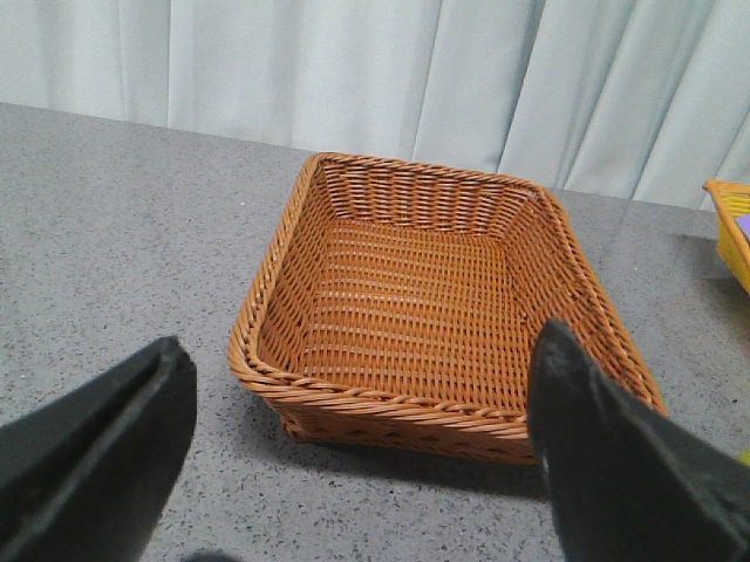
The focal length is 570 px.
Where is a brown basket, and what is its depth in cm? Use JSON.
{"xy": [411, 316], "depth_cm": 44.8}
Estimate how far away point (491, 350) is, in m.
0.426
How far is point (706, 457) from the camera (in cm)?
7.4
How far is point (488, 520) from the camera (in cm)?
31.5
